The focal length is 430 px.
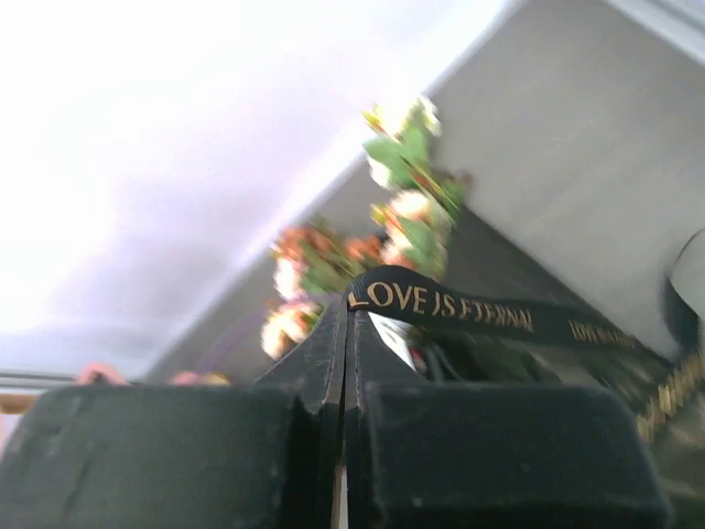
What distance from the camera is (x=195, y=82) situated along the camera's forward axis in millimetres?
546

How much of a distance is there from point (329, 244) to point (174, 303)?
1.634ft

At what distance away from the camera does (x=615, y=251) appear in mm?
401

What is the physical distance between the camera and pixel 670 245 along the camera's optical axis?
1.224ft

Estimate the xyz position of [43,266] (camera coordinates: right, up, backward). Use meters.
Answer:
(-0.508, -0.003, -0.699)

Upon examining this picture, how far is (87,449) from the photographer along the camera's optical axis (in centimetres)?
3.1

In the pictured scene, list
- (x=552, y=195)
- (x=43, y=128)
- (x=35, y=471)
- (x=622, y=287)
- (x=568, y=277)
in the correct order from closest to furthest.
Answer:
1. (x=35, y=471)
2. (x=622, y=287)
3. (x=568, y=277)
4. (x=552, y=195)
5. (x=43, y=128)

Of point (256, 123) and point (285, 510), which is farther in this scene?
point (256, 123)

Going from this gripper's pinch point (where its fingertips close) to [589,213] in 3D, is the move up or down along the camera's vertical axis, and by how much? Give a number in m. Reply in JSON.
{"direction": "up", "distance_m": 0.069}

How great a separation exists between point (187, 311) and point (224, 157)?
0.405m

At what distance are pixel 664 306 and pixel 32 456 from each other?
44.2cm

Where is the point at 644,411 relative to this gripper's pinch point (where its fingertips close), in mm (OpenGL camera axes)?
(219, -92, -167)

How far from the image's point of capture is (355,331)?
11.4 cm

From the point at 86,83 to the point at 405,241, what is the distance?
423mm

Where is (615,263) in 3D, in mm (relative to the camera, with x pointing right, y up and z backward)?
(243, 0, -399)

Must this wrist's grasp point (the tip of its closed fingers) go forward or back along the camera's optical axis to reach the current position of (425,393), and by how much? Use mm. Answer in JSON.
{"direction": "back", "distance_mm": 115}

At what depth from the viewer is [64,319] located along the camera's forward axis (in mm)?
811

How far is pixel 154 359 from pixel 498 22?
0.932 meters

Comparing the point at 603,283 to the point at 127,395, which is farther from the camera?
the point at 603,283

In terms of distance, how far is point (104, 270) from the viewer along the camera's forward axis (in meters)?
0.749

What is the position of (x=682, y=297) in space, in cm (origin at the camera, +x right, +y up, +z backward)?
(27.4, -2.8, -35.7)

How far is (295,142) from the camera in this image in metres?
0.663

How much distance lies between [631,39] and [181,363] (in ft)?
2.953

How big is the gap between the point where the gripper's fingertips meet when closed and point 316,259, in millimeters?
380

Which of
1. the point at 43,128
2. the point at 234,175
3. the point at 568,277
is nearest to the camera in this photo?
the point at 568,277

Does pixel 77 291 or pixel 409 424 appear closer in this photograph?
pixel 409 424

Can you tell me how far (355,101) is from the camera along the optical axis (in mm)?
639
